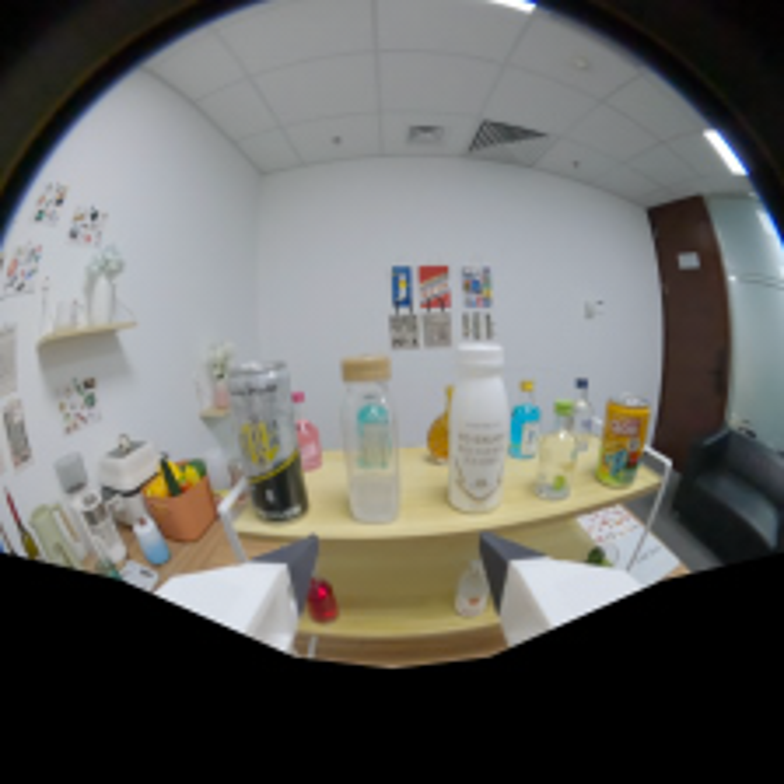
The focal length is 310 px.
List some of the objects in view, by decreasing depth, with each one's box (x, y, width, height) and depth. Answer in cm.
1. orange basket: [144, 476, 73, 66]; 59.8 cm
2. pink bottle: [290, 392, 32, 80]; 36.4 cm
3. clear glass bottle: [427, 385, 25, 81]; 36.1 cm
4. clear glass bottle: [508, 382, 34, 76]; 34.8 cm
5. clear glass bottle: [574, 378, 21, 74]; 34.6 cm
6. white bottle: [455, 560, 35, 56]; 28.4 cm
7. clear glass bottle: [536, 399, 42, 101]; 25.2 cm
8. yellow drink can: [595, 392, 56, 94]; 24.0 cm
9. white bottle: [448, 343, 63, 168]; 23.8 cm
10. clear glass bottle: [343, 354, 56, 168]; 23.6 cm
11. clear glass bottle: [228, 360, 80, 165]; 22.4 cm

